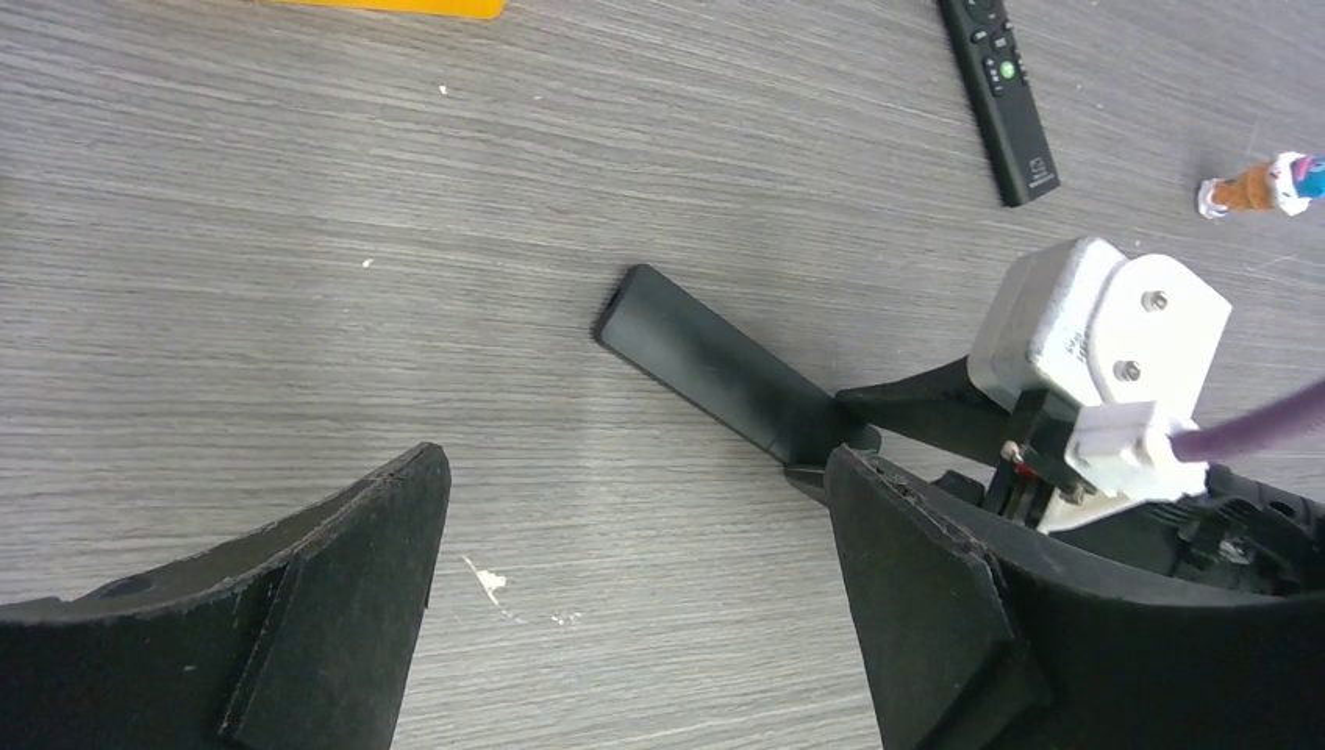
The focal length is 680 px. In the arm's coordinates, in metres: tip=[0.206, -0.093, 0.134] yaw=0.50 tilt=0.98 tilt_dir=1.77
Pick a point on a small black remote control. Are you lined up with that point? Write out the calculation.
Small black remote control: at (986, 78)
Spot straight below the gripper: (517, 435)
Gap right in the image ≈ 0.246 m
Gap up in the image ≈ 0.188 m
Image right, in the arm's axes = (cos(yaw), sin(yaw)) = (cos(0.50), sin(0.50)) = (0.878, 0.479)
Image up, in the arm's axes = (-sin(yaw), cos(yaw)) = (-0.479, 0.878)
Move = gap right · image right + gap up · image up = 0.246 · (0.878, 0.479) + 0.188 · (-0.479, 0.878) = (0.126, 0.283) m
Goal = tip + move = (0.206, -0.093) + (0.126, 0.283) = (0.332, 0.190) m
Length of the move = √(0.126² + 0.283²) = 0.310 m
Lined up (within 0.02 m)? 0.310 ≥ 0.02, so no
